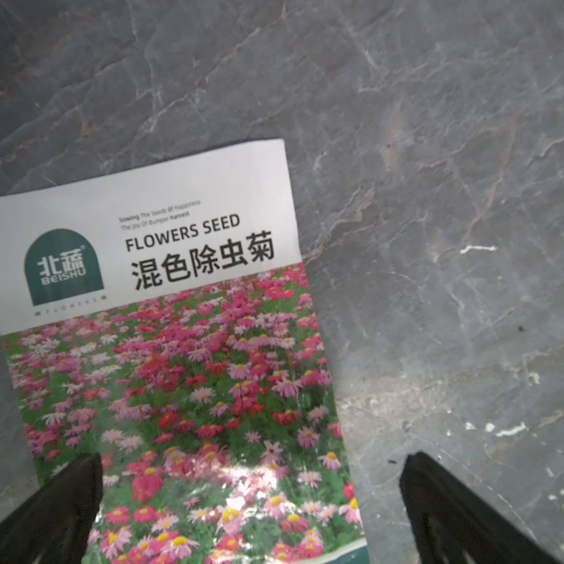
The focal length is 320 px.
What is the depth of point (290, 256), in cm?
12.0
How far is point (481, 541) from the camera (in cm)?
6.4
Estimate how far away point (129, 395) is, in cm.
11.4
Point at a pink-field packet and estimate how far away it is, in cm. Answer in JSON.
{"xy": [172, 342], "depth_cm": 11.7}
